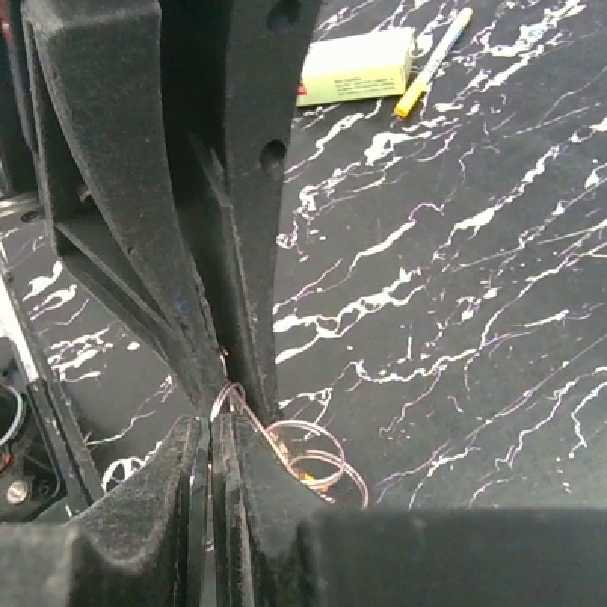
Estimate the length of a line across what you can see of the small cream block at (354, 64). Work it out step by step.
Physical size: about 5.9 cm
Opposite edges: (351, 37), (359, 98)
Apparent size = sqrt((359 - 351)^2 + (98 - 37)^2) = 62 px
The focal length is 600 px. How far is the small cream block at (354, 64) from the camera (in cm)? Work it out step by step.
Distance from the camera = focal length * physical size / apparent size = 600 * 5.9 / 62 = 57.1 cm
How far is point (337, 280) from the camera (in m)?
0.461
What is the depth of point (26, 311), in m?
0.592
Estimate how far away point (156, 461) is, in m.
0.110
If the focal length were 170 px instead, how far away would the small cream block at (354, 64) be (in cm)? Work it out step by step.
Distance from the camera = focal length * physical size / apparent size = 170 * 5.9 / 62 = 16.2 cm
